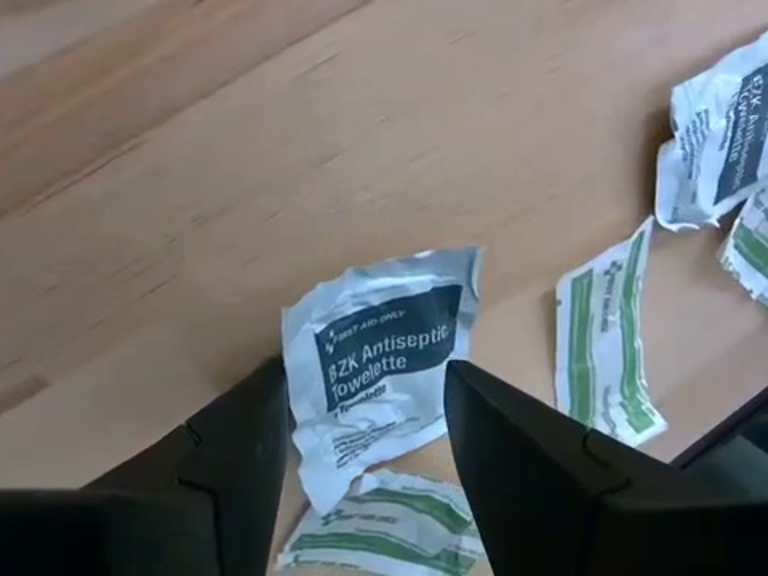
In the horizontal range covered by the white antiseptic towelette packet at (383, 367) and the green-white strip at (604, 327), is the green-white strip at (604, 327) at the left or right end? right
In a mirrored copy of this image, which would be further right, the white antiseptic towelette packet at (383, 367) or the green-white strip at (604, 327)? the white antiseptic towelette packet
